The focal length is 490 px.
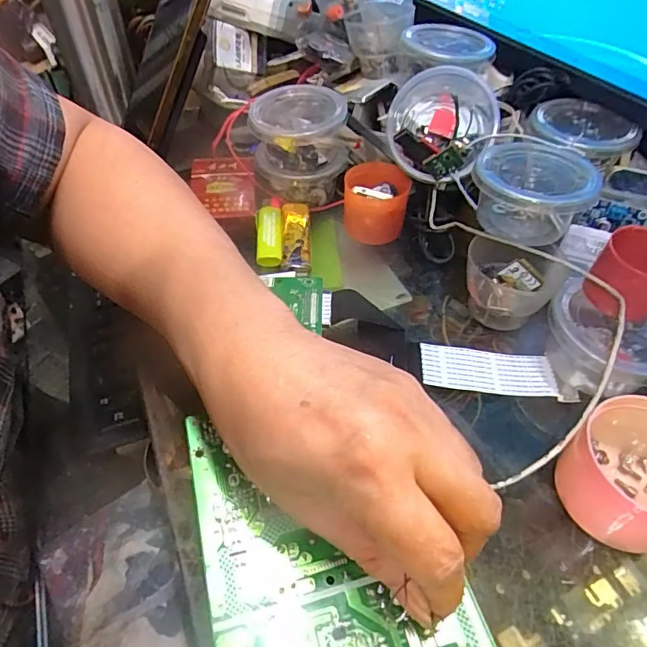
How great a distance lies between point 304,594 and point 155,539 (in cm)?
19.7

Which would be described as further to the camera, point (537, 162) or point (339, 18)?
point (339, 18)

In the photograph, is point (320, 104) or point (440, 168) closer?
point (440, 168)

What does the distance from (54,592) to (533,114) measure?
0.511 meters

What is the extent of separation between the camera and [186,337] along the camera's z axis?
239mm

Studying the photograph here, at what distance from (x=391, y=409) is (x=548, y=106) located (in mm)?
335

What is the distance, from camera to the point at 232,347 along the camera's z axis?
224 millimetres

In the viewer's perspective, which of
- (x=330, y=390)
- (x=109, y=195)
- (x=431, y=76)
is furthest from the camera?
(x=431, y=76)

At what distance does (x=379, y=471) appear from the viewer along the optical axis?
17.6cm

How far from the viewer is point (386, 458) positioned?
17.9 centimetres

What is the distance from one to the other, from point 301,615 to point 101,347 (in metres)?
0.346

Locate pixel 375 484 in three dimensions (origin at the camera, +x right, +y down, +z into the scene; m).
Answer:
(0.019, 0.058, 0.175)

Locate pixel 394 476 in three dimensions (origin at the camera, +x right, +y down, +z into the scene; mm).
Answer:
(26, 56, 178)

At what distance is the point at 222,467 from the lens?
0.808 ft

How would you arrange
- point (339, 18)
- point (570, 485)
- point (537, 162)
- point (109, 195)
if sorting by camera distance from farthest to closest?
point (339, 18) → point (537, 162) → point (109, 195) → point (570, 485)

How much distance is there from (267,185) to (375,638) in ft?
1.135

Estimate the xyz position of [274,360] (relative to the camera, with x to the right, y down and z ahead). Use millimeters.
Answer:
(-22, 16, 216)

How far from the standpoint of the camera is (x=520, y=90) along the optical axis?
41.5cm

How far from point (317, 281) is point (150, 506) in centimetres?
21.9

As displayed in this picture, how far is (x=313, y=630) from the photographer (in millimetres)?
204

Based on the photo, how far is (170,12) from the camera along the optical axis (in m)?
0.471

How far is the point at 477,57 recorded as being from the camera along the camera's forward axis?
0.418 meters

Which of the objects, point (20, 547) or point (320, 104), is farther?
point (320, 104)
